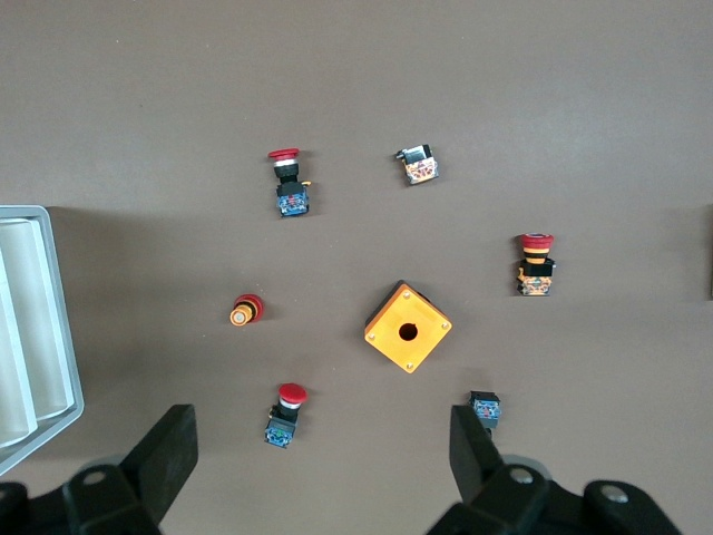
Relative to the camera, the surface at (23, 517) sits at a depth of 9.6 centimetres.
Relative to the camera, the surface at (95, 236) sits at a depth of 54.9 centimetres.
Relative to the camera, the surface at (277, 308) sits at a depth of 56.2 centimetres.
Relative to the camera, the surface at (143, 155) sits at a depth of 53.1 centimetres.
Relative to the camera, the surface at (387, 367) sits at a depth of 57.4 centimetres.
